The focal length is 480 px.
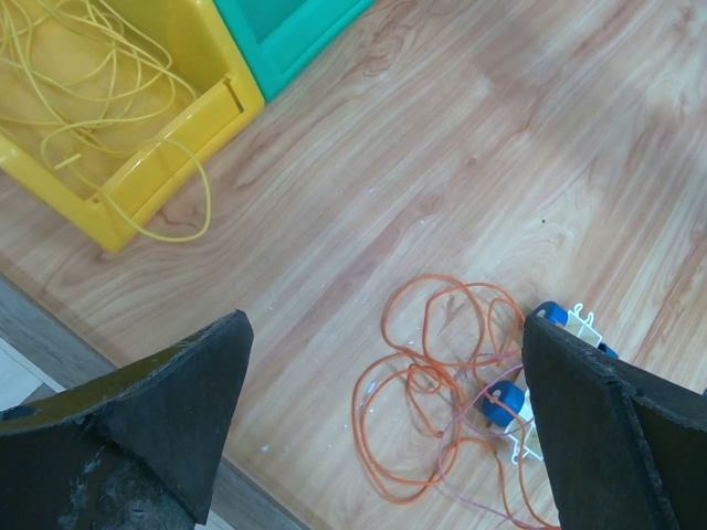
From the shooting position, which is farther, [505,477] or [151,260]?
[505,477]

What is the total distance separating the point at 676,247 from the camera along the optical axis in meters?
0.380

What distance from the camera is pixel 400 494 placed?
28.3 cm

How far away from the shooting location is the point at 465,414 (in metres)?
0.304

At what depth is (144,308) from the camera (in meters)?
0.272

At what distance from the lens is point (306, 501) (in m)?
0.270

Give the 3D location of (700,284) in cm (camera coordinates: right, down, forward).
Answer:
(29.3, 1.6, 37.9)

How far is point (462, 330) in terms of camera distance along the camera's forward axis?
0.316 m

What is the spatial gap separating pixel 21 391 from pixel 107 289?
63 mm

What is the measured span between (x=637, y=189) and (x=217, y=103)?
0.334m

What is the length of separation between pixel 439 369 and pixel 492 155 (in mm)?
165

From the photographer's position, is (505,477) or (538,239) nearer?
(505,477)

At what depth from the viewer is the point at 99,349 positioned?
0.262m

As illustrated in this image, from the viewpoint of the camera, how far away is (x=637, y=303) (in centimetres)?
35.8

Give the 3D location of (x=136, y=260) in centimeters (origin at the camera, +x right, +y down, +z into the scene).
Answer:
(-12.1, -0.3, 27.6)

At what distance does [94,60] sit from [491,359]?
305 mm

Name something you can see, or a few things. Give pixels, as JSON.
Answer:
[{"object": "orange cables", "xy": [442, 375]}, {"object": "thin red wire", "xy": [456, 495]}]
